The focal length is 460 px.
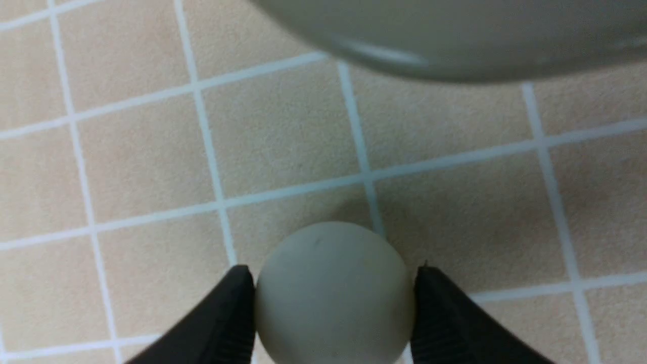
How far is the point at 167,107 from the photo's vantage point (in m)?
0.148

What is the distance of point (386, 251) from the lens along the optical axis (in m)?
0.109

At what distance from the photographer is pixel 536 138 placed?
123 mm

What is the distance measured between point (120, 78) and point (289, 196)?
0.070 metres

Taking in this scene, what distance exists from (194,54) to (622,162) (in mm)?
126

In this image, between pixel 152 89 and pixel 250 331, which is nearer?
pixel 250 331

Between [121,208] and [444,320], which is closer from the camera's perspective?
[444,320]

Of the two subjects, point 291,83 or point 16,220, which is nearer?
point 291,83

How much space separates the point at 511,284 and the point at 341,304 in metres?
0.053

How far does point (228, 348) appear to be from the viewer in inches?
3.56

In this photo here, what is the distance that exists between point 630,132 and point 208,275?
126 mm

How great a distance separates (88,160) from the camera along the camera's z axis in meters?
0.154

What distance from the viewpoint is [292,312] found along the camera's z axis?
0.100 m

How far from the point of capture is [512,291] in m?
0.124

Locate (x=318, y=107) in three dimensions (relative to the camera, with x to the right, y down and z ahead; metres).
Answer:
(-0.002, -0.024, 0.136)

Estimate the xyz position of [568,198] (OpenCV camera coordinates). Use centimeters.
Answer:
(6.4, 0.3, 12.1)

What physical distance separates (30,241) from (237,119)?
8.7 cm

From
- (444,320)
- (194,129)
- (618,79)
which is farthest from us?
(194,129)

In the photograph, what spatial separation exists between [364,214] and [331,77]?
42mm

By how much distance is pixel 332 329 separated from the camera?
97 millimetres

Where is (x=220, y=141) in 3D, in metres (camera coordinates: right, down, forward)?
(-0.033, -0.014, 0.143)

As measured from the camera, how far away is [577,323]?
120 millimetres

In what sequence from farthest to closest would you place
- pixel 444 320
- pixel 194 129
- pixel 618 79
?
pixel 194 129 → pixel 618 79 → pixel 444 320
